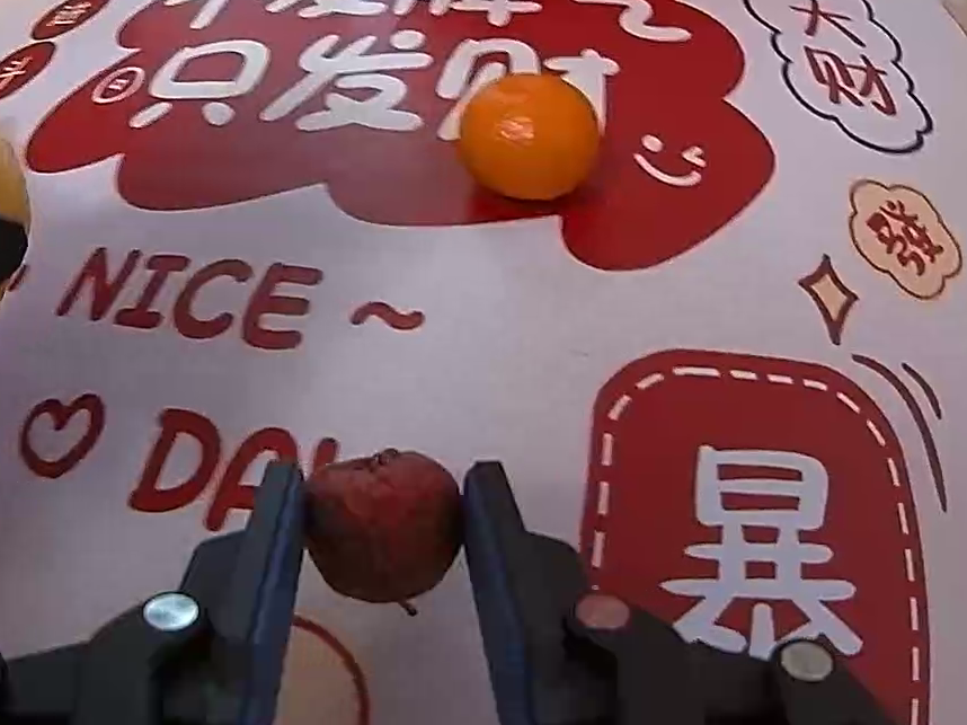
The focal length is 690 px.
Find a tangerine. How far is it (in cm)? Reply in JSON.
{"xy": [526, 143], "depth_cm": 20.1}
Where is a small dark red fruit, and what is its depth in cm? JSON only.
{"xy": [382, 520], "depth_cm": 11.4}
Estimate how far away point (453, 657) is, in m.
0.138
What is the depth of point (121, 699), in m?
0.060
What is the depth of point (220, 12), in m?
0.343
